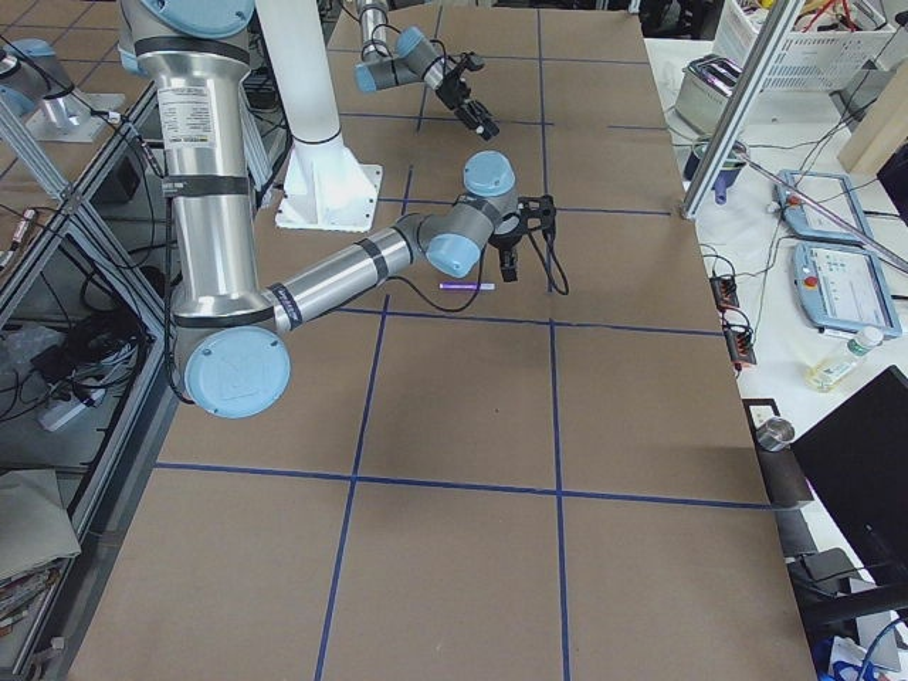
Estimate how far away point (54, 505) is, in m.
1.671
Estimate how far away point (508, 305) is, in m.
1.266
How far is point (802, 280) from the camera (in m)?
1.421
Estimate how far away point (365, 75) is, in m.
1.382
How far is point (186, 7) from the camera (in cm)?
51.6
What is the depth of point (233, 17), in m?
0.540
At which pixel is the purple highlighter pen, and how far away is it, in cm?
(457, 287), 129.2 cm
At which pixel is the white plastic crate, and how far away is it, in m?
(826, 40), 1.830 m
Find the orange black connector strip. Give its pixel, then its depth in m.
(741, 341), 1.281 m
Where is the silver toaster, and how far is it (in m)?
(708, 82), 1.759 m
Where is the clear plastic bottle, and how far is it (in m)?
(826, 373), 1.208 m
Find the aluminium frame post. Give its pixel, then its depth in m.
(776, 33), 1.029 m
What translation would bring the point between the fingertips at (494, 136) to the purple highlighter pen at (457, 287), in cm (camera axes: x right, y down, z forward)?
-9.5, 39.1, -5.4
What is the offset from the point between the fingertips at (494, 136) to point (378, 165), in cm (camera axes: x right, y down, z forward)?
-32.9, 0.6, 21.0
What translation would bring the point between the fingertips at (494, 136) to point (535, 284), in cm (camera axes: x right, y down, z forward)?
10.0, 38.2, -3.7
